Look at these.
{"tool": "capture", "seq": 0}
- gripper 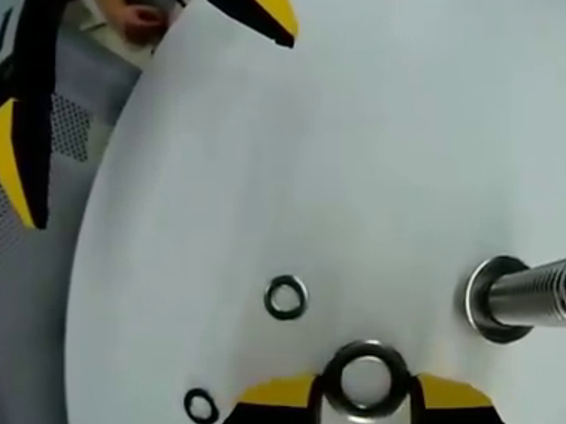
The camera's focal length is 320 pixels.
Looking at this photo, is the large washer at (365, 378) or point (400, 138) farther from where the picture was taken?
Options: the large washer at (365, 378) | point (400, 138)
point (400, 138)
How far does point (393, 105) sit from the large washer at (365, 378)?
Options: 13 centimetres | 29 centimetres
13 centimetres
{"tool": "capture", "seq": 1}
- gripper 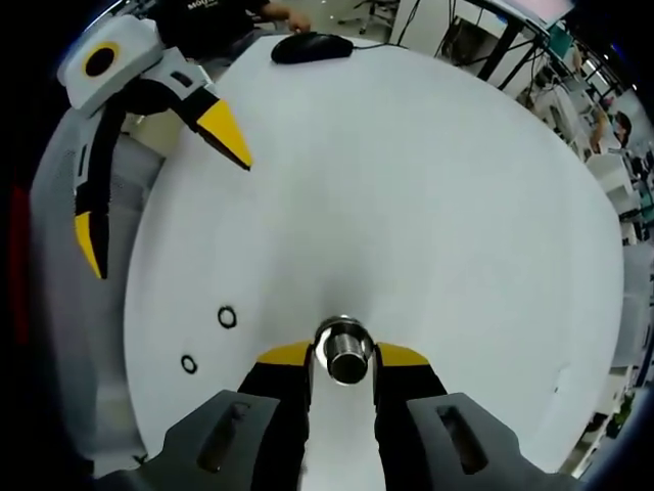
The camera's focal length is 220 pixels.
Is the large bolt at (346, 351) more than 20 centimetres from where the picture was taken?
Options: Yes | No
No
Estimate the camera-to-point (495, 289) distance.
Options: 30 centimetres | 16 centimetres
16 centimetres
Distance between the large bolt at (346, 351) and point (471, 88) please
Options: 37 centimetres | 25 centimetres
37 centimetres
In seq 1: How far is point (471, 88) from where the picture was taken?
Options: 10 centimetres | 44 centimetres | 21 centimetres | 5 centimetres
21 centimetres
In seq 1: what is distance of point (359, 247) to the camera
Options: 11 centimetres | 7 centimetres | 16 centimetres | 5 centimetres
16 centimetres
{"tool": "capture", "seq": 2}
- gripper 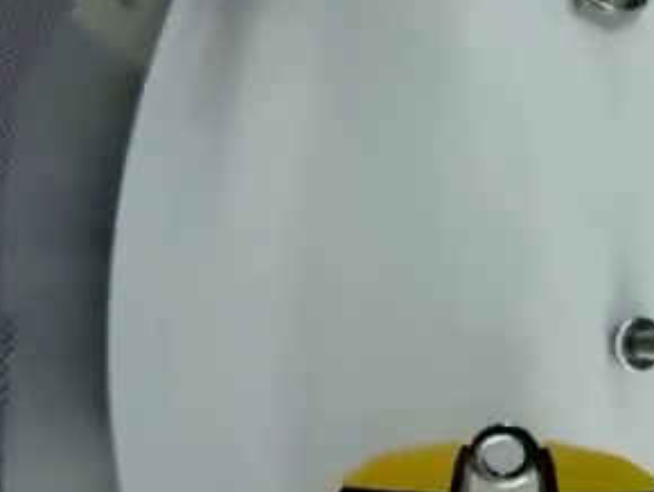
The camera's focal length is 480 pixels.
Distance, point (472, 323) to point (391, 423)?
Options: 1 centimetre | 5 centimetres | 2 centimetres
5 centimetres
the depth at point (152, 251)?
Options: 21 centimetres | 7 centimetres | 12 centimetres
21 centimetres
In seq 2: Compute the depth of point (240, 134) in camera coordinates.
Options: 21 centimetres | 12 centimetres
21 centimetres
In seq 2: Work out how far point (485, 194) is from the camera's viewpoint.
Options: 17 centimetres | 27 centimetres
17 centimetres
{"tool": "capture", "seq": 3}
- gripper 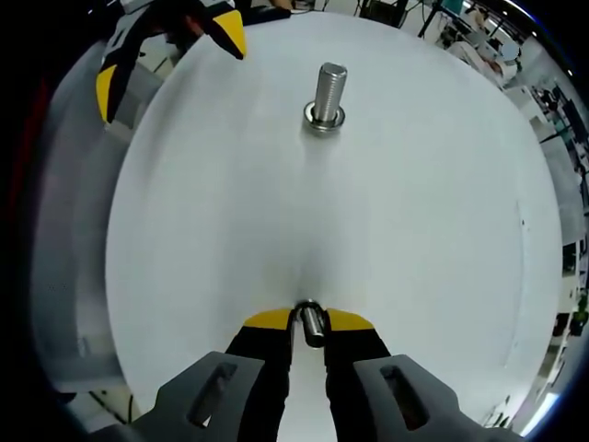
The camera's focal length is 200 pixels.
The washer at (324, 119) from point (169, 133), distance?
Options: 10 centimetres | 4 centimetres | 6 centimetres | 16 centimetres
16 centimetres
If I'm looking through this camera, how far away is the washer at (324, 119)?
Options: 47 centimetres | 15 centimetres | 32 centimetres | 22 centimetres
15 centimetres
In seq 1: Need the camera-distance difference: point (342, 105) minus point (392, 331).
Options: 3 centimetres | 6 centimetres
3 centimetres
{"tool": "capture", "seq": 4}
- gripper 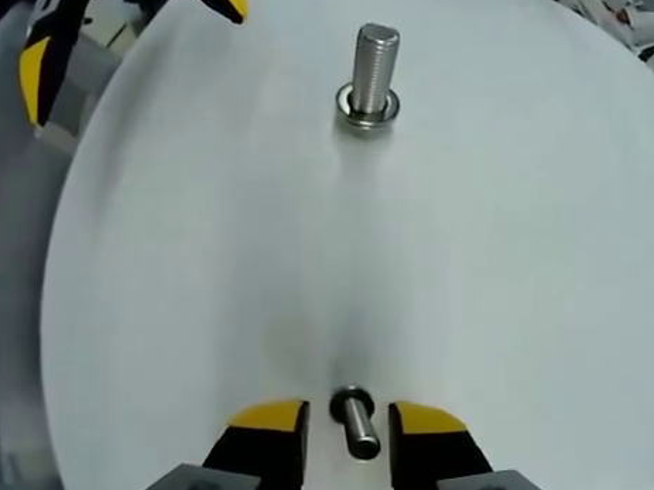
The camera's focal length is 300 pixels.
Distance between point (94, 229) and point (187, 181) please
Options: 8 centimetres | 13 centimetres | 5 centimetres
8 centimetres
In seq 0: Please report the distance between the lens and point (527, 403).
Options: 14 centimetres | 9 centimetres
9 centimetres
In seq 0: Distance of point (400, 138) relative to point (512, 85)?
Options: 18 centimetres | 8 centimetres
8 centimetres
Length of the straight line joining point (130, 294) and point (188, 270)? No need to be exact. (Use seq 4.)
4 centimetres
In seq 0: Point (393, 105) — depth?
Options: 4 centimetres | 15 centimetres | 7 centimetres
15 centimetres
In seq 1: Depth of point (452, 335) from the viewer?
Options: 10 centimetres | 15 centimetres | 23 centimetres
15 centimetres
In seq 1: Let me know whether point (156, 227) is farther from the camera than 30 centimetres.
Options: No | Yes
No
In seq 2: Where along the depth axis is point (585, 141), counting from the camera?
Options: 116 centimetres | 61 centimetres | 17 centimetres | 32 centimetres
17 centimetres
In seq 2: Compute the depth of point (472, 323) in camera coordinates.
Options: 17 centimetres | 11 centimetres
17 centimetres
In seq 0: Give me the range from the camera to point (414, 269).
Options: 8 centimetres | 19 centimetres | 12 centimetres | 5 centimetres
12 centimetres
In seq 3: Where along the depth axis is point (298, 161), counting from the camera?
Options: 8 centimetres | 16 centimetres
16 centimetres
